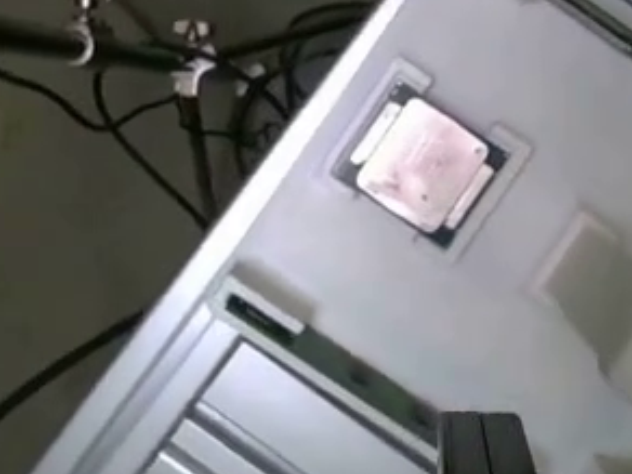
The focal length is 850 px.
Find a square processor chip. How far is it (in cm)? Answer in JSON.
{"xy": [416, 161], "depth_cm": 33.1}
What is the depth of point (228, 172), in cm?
114.5
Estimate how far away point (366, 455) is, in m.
0.353
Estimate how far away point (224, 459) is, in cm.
35.2
